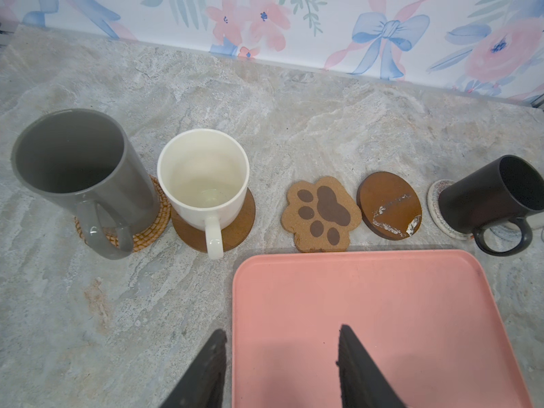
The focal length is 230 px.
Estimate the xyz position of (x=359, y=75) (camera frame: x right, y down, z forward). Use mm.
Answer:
(182, -250, 473)

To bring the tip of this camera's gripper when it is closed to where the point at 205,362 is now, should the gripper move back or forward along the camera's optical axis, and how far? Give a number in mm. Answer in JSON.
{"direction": "back", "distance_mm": 19}

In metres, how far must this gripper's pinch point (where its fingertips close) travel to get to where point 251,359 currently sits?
0.20

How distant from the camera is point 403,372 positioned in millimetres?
272

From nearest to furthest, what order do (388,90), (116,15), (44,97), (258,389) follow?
(258,389), (44,97), (116,15), (388,90)

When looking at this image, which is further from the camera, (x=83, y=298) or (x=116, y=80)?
(x=116, y=80)

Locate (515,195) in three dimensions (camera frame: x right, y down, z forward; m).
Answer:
(0.371, -0.012, 0.335)

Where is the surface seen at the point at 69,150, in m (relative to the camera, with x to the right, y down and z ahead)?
(-0.188, -0.047, 0.220)

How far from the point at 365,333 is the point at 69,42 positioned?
595 millimetres

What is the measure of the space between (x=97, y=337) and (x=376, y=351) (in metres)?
0.32

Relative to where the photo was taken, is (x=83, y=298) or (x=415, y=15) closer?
(x=83, y=298)

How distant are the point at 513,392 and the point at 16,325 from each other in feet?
1.92

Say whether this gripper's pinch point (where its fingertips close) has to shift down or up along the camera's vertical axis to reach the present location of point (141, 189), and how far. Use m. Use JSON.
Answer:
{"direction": "up", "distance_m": 0.065}

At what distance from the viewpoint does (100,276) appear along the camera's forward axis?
0.26 metres

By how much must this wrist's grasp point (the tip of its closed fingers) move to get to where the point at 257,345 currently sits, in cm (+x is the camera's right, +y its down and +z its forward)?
(-1.9, 9.9, 16.5)

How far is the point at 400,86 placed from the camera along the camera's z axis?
47.5 cm

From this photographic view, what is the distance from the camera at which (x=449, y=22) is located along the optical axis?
0.42m

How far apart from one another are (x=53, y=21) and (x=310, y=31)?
0.43 m

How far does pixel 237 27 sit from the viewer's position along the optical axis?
409mm

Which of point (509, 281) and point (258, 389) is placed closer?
point (258, 389)

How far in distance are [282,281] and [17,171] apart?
258mm

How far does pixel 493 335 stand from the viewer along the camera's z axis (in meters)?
0.31

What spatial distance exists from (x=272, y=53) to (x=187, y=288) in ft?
1.38

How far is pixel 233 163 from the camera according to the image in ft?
0.80

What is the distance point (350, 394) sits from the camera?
77mm

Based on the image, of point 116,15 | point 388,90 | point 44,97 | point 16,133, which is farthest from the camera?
point 388,90

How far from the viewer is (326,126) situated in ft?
1.30
